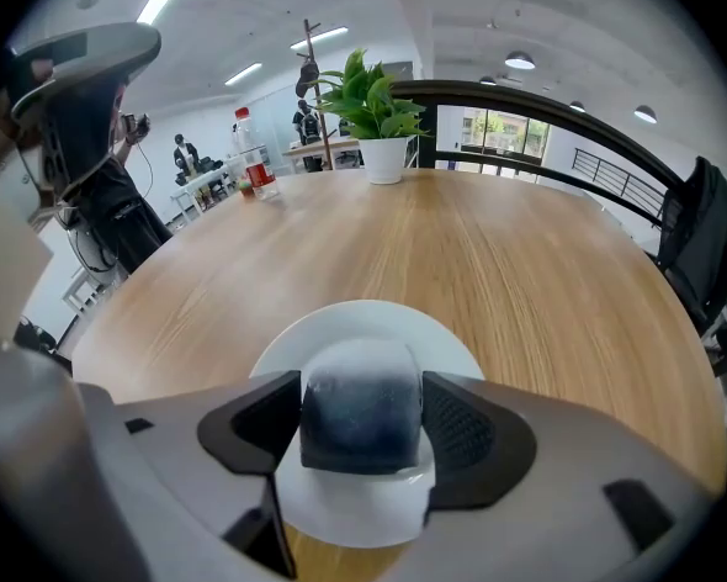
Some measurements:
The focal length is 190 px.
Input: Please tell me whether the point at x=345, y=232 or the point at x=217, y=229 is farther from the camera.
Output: the point at x=217, y=229
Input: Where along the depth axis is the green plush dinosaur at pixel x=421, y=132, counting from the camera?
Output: The camera can't see the green plush dinosaur from here.
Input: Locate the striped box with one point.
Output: I can't spot any striped box.
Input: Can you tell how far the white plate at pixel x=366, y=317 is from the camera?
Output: 0.138 m
